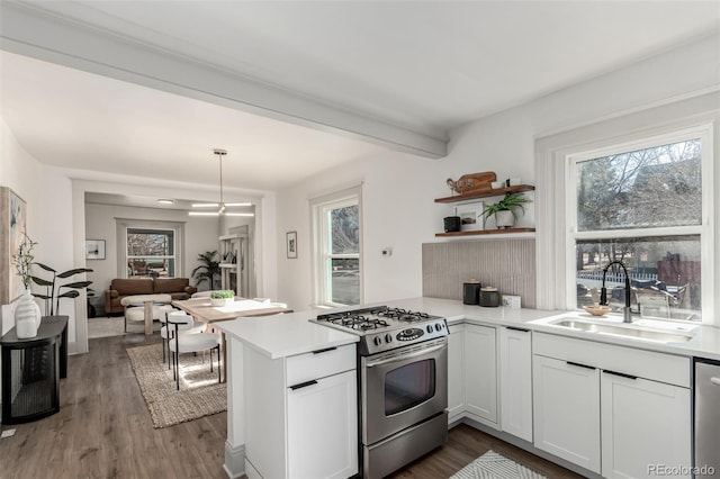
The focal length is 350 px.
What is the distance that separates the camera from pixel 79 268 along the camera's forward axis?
4.76m

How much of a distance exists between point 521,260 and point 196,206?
12.7 ft

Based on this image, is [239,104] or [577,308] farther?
[577,308]

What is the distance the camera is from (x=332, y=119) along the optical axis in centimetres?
263

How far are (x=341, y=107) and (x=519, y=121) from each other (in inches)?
56.8

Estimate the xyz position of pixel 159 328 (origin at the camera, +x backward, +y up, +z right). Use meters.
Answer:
(-6.59, -1.68, -3.77)

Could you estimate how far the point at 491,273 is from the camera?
3006 millimetres

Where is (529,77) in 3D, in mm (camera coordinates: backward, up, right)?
(-2375, 1098, 1144)

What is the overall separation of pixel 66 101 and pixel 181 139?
0.97m

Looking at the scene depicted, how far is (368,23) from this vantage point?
176 cm

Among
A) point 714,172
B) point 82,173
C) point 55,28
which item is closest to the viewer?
point 55,28

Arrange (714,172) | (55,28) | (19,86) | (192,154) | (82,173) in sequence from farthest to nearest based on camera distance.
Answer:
(82,173)
(192,154)
(19,86)
(714,172)
(55,28)

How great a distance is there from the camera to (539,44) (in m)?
1.98

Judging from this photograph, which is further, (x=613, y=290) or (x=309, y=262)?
(x=309, y=262)

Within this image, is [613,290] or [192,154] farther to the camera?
[192,154]

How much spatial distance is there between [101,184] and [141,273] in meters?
4.45

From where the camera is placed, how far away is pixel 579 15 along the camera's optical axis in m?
1.73

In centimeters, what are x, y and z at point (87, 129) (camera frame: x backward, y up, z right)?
(-319, 99, -247)

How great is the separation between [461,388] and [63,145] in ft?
14.8

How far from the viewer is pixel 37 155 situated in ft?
13.3

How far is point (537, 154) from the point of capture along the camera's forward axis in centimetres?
272

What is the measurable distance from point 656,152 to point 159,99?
3.43 m

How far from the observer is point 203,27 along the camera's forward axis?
1756 millimetres
